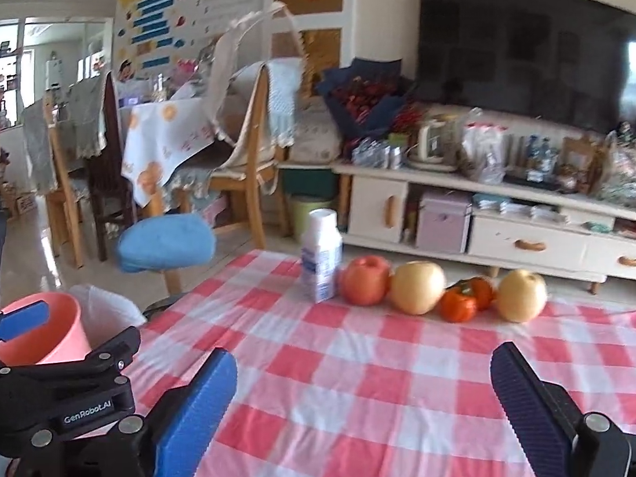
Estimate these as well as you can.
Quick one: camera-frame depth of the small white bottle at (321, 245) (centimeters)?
Depth: 49.7 cm.
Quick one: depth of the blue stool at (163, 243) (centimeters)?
Depth: 77.3 cm.
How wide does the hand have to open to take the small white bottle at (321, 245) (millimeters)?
About 57 mm, judging by the image.
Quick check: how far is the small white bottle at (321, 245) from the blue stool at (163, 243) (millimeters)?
510 mm or so.
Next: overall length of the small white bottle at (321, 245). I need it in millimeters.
Best guess, 140 mm.
